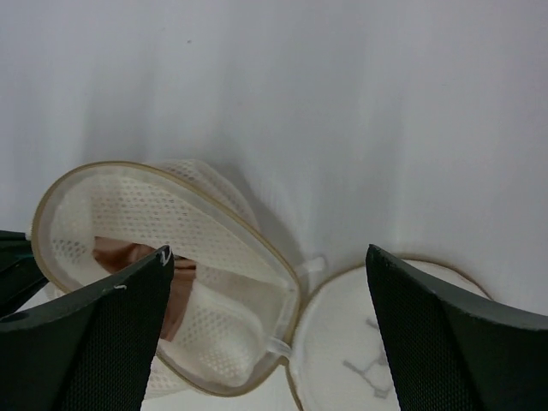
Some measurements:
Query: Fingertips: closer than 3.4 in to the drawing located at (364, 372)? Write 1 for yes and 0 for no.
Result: 0
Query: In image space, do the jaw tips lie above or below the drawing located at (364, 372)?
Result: above
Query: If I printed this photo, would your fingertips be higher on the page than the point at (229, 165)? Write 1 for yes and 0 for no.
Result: 0
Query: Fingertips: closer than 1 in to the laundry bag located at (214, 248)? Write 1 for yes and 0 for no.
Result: 0
